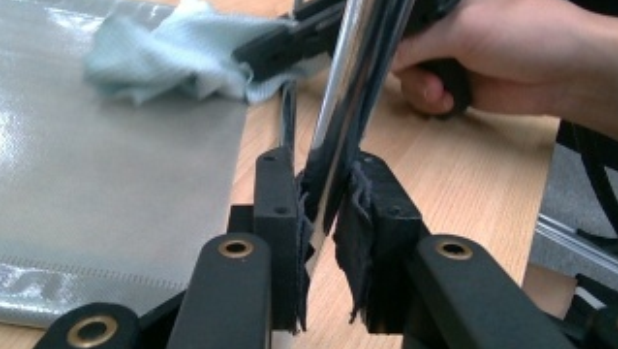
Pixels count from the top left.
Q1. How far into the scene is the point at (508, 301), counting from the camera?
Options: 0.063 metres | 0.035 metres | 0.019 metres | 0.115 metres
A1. 0.063 metres

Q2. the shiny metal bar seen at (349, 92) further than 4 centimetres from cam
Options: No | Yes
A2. Yes

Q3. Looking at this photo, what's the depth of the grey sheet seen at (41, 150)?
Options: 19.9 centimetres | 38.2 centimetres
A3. 19.9 centimetres

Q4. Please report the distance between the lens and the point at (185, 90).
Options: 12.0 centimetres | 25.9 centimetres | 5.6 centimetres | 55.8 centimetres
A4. 25.9 centimetres

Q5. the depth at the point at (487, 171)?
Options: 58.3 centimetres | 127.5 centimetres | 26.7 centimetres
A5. 26.7 centimetres

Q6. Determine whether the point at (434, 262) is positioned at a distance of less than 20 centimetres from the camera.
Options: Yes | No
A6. Yes

